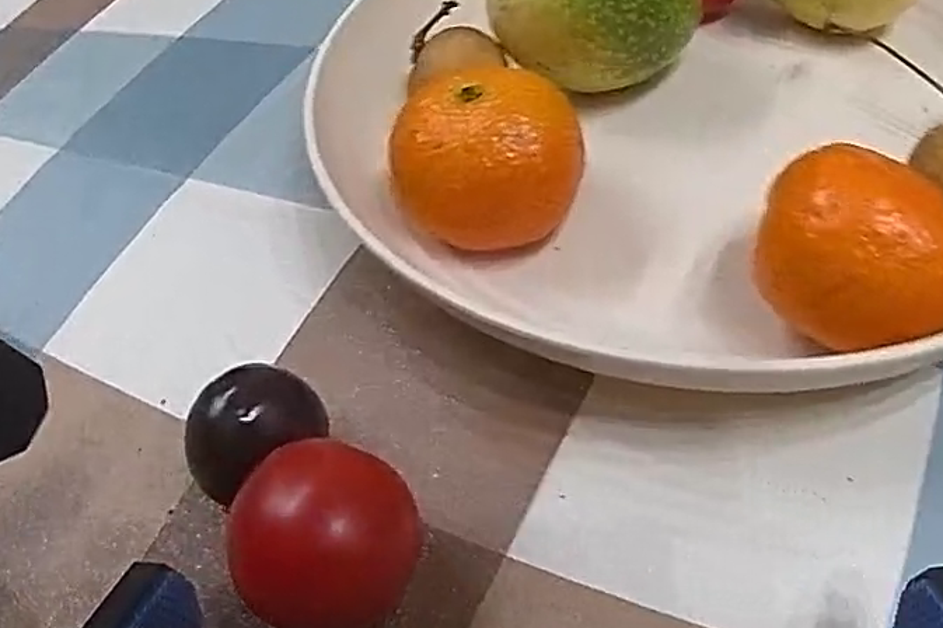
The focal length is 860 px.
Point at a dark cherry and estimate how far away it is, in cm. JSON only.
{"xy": [251, 411], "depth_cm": 15.8}
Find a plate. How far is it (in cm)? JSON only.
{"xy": [641, 290], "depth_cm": 19.6}
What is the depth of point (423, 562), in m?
0.165
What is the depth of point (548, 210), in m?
0.192
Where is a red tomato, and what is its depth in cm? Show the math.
Location: (321, 531)
Edges: (233, 502), (408, 578)
Size in pixels = sqrt((408 - 233)^2 + (578 - 502)^2) = 191 px
Physical size ≈ 3.3 cm
Depth = focal length * physical size / size in pixels = 860 * 3.3 / 191 = 14.9 cm
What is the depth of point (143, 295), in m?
0.222
